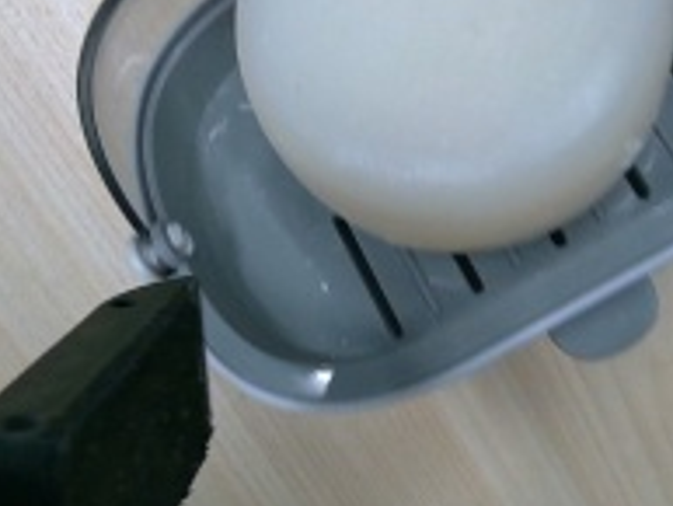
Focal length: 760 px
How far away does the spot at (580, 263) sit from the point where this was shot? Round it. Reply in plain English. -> Around 0.16 metres.
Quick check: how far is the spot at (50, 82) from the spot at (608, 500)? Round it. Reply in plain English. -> It comes to 0.17 metres.
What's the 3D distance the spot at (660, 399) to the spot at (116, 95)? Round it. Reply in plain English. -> roughly 0.15 metres
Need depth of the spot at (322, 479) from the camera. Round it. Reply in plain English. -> 0.19 metres.
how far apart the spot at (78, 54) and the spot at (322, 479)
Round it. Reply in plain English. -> Just about 0.12 metres.
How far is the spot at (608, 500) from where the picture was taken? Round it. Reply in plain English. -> It's 0.19 metres away.
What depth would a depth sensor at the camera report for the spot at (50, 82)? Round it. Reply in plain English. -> 0.18 metres, roughly.
